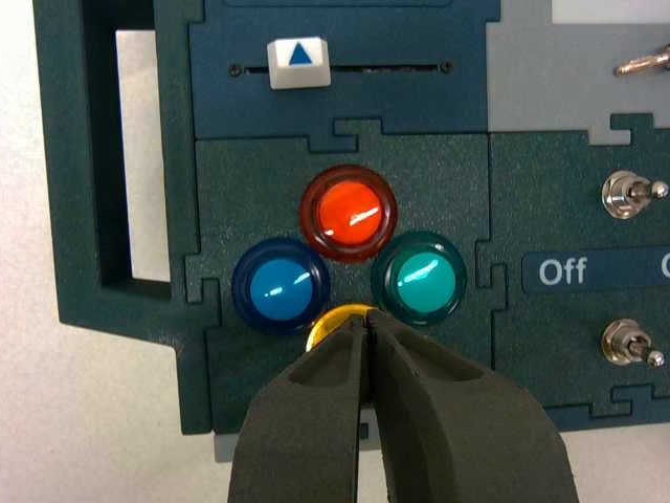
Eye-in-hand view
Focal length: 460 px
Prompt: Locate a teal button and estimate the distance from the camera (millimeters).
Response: (418, 277), 149 mm

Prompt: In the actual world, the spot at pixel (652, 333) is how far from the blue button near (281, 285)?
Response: 138 mm

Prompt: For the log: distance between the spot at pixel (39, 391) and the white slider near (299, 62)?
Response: 215 mm

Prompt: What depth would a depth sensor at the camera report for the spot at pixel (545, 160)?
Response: 159 mm

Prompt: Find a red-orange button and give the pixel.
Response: (349, 213)

